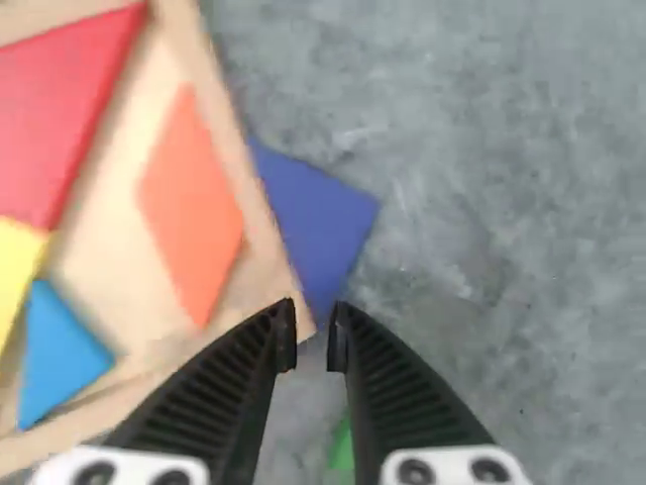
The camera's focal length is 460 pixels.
Determine whether the violet-blue square at (313, 227) is located at a distance greater than 8 cm from the camera.
(A) Yes
(B) No
(A) Yes
The surface at (346, 25) is less than 9 cm from camera, true?
(A) Yes
(B) No
(B) No
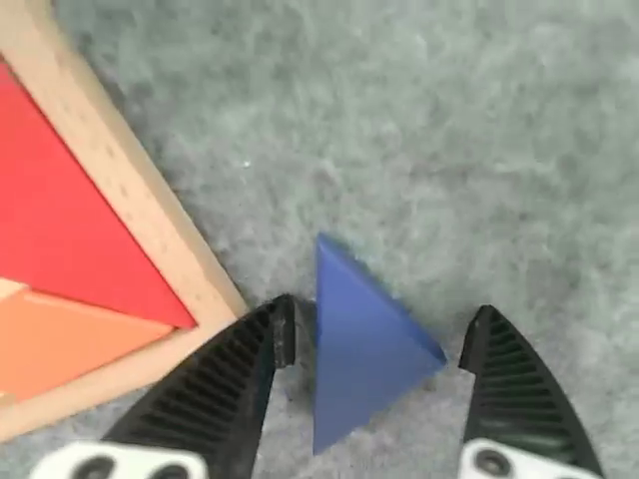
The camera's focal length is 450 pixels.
Determine whether the darker blue triangle at (364, 344) is located at a distance greater than 7 cm from the camera.
(A) No
(B) Yes
(B) Yes
The surface at (618, 163) is less than 7.2 cm from camera, true?
(A) Yes
(B) No
(B) No
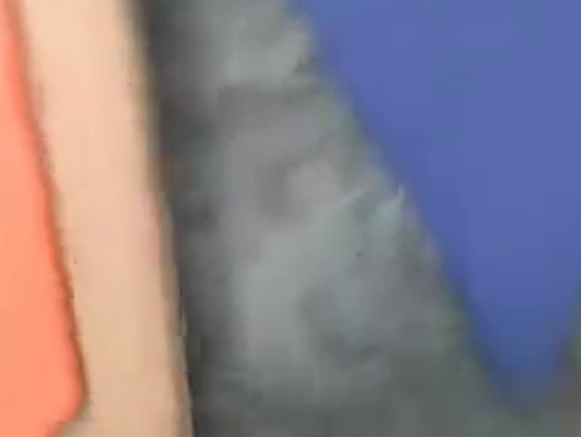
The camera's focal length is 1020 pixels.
Determine whether the dark blue triangle at (494, 46) is located at a distance greater than 14 cm from the camera.
(A) Yes
(B) No
(B) No
The surface at (442, 199) is less than 20 cm from camera, true?
(A) No
(B) Yes
(B) Yes
